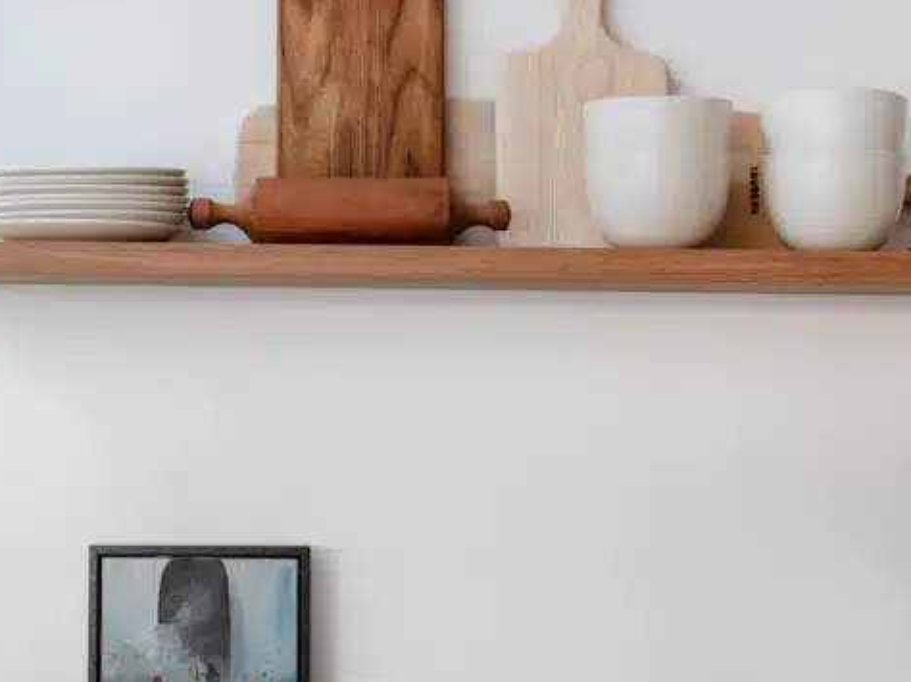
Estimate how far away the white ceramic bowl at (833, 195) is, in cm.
202.3
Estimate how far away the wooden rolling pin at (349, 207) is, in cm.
203.5
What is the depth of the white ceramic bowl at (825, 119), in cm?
201.4
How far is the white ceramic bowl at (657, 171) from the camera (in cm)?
199.8
